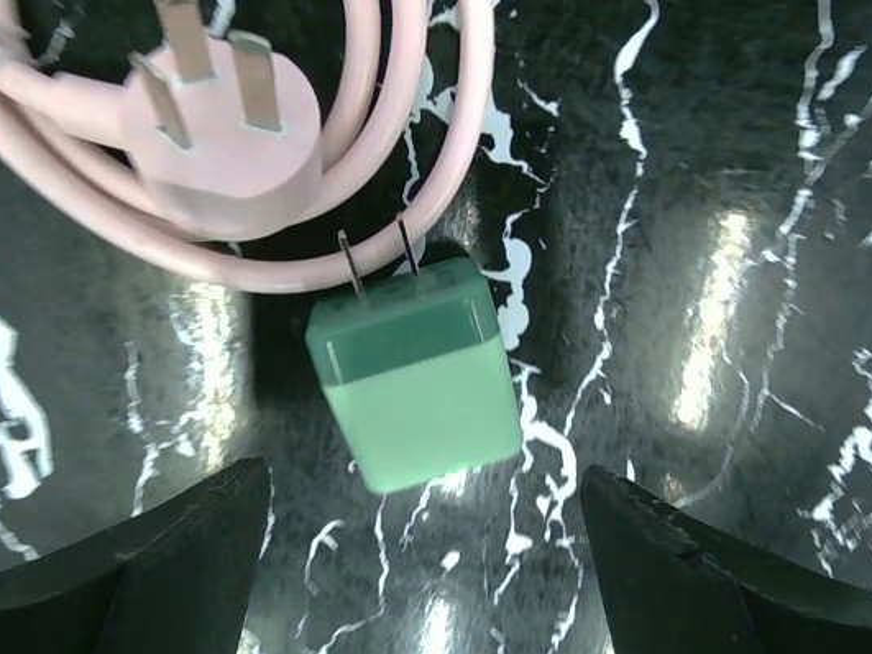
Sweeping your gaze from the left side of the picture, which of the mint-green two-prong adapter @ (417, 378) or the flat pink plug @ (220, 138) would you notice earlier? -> The flat pink plug.
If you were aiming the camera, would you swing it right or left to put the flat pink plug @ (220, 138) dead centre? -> Left.
